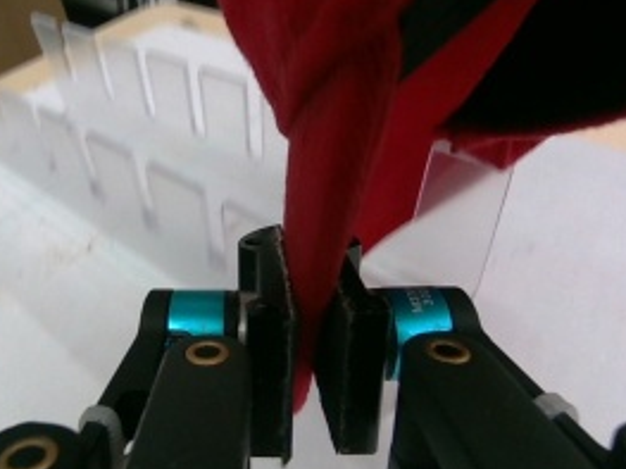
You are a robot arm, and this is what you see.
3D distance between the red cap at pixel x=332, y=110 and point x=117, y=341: 167 millimeters
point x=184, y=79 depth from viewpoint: 251 millimeters
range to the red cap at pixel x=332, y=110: 76 millimeters
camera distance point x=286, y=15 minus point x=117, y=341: -129 millimeters
